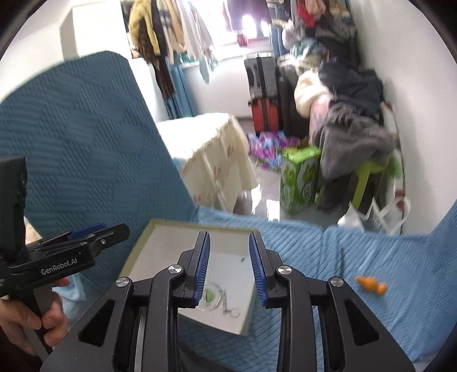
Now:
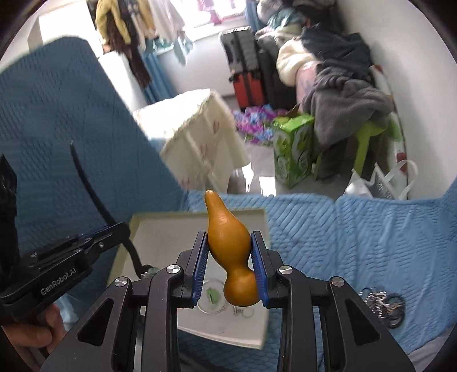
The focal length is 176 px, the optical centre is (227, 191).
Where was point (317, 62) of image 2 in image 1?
[330, 96]
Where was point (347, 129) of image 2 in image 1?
[349, 166]
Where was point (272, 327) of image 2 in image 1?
[253, 328]
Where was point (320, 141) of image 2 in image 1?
[324, 175]
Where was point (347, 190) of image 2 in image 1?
[339, 222]
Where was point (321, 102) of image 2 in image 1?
[328, 138]
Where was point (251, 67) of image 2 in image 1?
[270, 94]
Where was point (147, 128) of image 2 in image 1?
[169, 144]
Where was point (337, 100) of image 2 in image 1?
[342, 137]
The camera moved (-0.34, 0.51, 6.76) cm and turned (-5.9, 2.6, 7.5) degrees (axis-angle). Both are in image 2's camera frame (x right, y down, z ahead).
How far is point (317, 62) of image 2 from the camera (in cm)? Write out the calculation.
In image 1: (330, 96)
Lens distortion: too large to triangulate
Depth ≈ 60.6 cm
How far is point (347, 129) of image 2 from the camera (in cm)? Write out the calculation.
In image 1: (349, 166)
Lens distortion: too large to triangulate
Depth ≈ 47.3 cm
